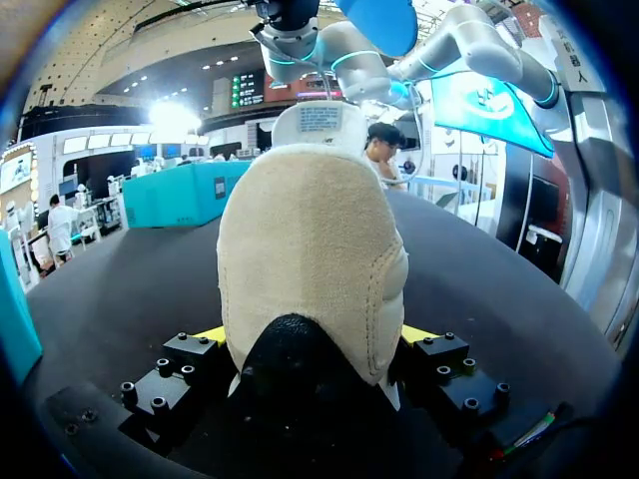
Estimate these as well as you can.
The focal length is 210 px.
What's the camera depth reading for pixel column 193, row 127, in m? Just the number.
5.19
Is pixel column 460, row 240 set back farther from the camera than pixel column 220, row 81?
No.
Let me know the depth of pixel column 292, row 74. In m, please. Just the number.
0.33
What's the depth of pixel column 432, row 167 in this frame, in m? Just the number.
4.25
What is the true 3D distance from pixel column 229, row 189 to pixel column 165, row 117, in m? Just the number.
6.49
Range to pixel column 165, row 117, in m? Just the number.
4.06
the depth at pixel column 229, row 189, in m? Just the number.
0.53
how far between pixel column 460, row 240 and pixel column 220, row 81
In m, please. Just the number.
7.51
